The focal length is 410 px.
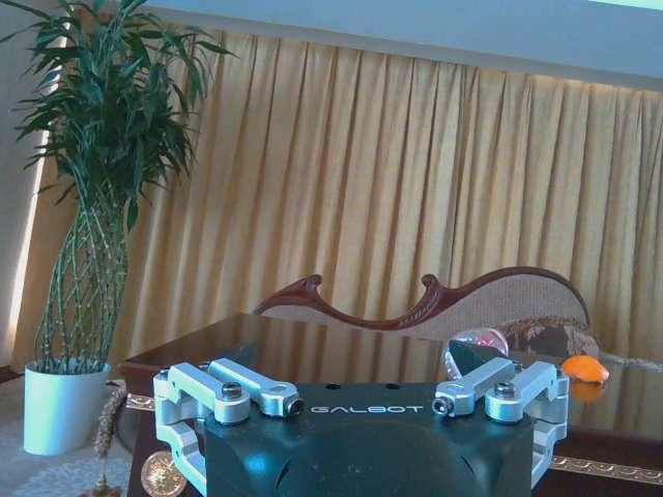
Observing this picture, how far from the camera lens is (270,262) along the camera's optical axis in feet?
8.346

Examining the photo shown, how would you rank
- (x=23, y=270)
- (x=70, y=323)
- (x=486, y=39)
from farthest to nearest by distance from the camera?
(x=23, y=270), (x=486, y=39), (x=70, y=323)

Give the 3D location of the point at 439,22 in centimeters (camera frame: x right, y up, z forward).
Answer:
(55.5, 120.4, 210.1)

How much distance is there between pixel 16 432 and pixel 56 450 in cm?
30.7

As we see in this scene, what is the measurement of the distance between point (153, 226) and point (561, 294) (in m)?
2.315

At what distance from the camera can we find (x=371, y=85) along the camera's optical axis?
259.0 centimetres

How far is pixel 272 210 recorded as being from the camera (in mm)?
2550

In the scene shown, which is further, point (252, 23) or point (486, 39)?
point (252, 23)

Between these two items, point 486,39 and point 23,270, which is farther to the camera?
point 23,270

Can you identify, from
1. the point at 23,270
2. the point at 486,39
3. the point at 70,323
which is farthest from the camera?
the point at 23,270

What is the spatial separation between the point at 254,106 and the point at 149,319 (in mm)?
1475

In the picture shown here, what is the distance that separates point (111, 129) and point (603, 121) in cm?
286.3

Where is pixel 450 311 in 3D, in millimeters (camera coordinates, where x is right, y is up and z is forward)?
(570, -279, 1980)

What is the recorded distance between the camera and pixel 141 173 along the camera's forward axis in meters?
1.759

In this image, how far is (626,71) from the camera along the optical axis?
230.6 centimetres

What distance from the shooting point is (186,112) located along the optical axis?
6.854ft

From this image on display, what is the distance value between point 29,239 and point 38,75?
3.218 feet

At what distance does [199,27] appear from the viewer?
2520mm

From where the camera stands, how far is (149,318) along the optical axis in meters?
2.473

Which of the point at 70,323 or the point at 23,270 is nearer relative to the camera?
the point at 70,323

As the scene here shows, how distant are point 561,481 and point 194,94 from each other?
2.305m

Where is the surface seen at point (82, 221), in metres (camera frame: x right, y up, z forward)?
(-1.112, 0.145, 1.797)

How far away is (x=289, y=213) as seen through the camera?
2550mm
